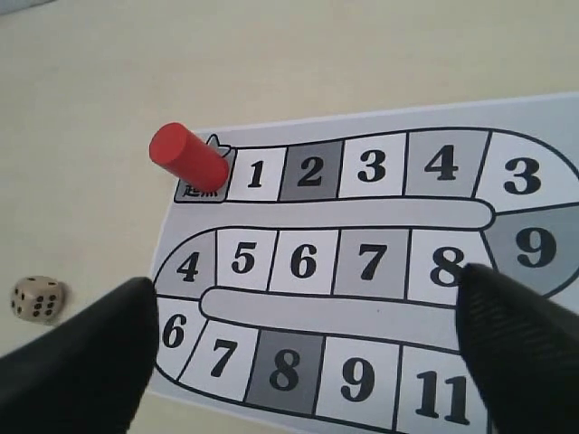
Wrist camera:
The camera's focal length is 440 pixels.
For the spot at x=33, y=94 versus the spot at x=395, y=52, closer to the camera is the spot at x=395, y=52.
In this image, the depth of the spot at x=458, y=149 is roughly 28.4 centimetres.
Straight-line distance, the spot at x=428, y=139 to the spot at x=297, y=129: 10.1 centimetres.
